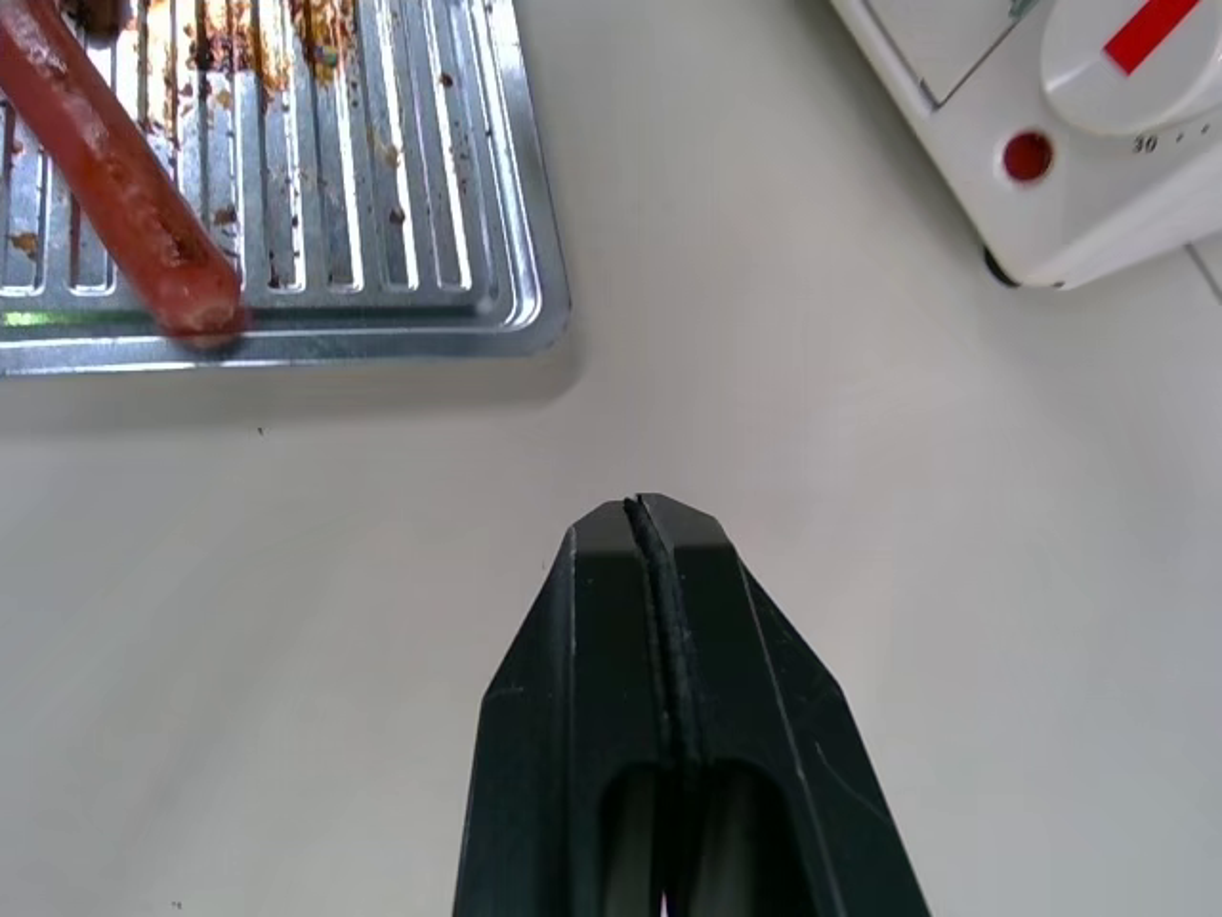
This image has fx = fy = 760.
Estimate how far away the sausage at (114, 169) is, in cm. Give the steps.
Actual size ≈ 1.8 cm
Endpoints: (75, 196), (148, 147)
Size in pixels = √((148 - 75)² + (196 - 147)²) = 88 px
Distance from the camera = focal length · actual size / size in pixels = 760 · 1.8 / 88 = 15.5 cm
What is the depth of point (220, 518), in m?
0.162
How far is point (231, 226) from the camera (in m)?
0.179
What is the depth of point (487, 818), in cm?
5.7
